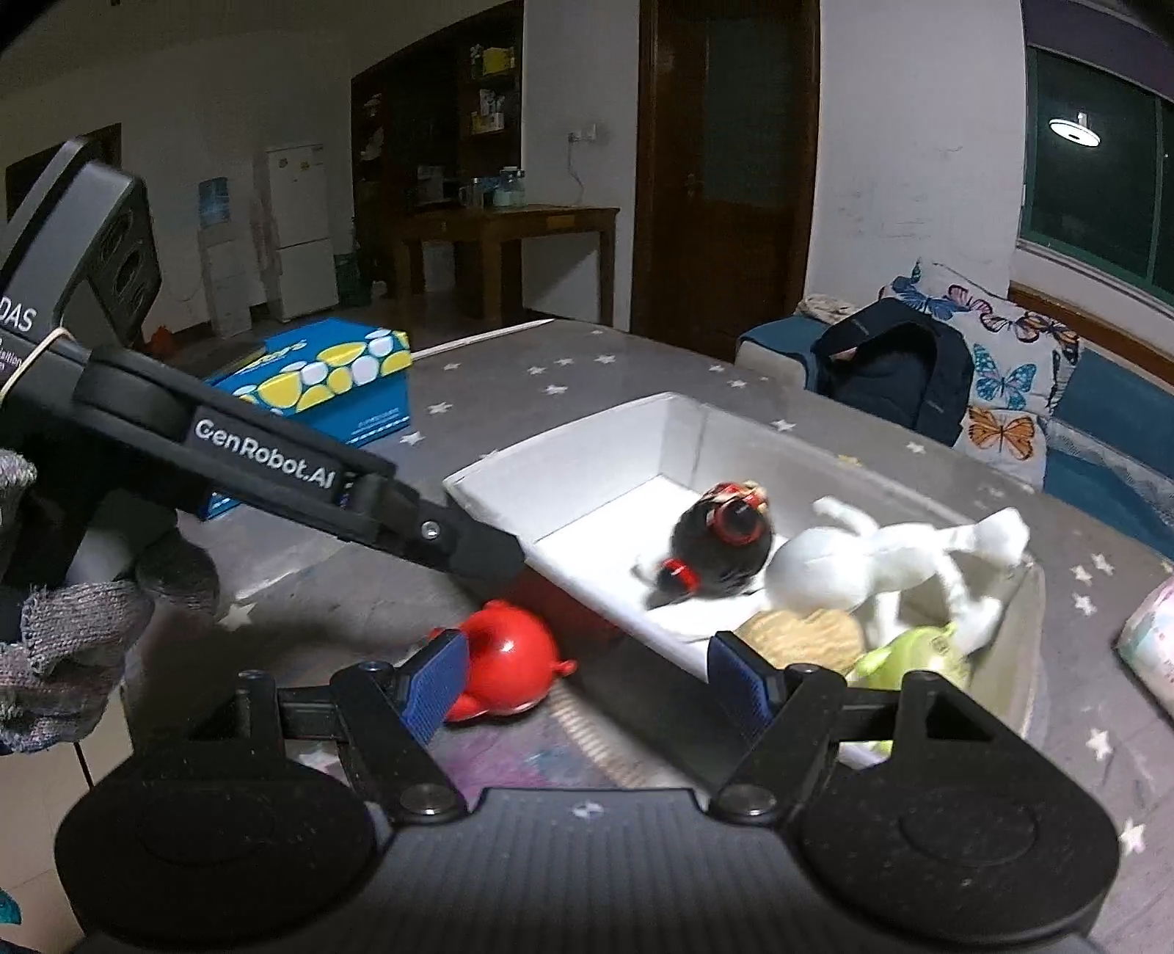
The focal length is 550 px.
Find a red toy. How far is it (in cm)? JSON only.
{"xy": [507, 661], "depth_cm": 21.4}
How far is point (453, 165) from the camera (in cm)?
311.6
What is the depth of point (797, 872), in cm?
4.2
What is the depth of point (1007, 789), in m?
0.044
